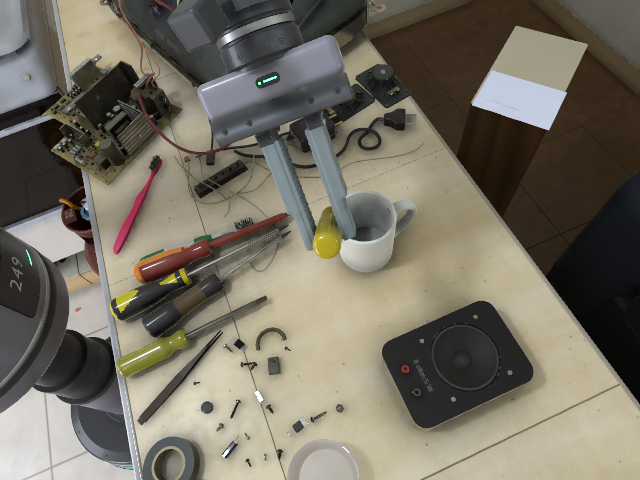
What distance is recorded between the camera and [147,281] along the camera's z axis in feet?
2.080

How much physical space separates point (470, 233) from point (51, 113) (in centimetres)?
79.7

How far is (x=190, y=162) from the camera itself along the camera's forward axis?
0.755 m

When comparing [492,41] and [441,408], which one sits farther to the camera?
[492,41]

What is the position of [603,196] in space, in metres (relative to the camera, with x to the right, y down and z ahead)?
(1.125, -0.173, 1.744)

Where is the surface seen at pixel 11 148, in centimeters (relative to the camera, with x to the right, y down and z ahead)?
(-85.7, -25.4, 122.0)

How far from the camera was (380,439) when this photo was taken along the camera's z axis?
52.2 centimetres

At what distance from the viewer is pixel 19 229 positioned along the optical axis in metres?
1.452

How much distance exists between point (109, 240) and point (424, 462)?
0.555 meters

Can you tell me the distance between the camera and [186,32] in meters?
0.260

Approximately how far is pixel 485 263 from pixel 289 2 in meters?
0.435

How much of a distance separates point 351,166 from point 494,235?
244 mm

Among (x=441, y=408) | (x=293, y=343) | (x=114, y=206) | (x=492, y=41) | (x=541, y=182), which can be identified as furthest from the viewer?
(x=492, y=41)

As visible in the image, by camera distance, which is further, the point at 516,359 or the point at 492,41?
the point at 492,41

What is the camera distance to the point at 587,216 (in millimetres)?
1712

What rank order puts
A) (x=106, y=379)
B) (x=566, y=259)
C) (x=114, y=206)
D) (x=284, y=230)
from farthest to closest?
1. (x=566, y=259)
2. (x=106, y=379)
3. (x=114, y=206)
4. (x=284, y=230)

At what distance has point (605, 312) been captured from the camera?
51.52 inches

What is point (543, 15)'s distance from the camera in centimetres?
226.3

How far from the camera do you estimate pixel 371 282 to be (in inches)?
24.26

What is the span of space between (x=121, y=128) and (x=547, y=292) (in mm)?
721

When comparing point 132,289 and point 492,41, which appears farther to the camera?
point 492,41

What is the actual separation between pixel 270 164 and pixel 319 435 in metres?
0.347

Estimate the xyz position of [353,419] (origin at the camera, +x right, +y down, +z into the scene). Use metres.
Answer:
(0.041, 0.219, 0.536)
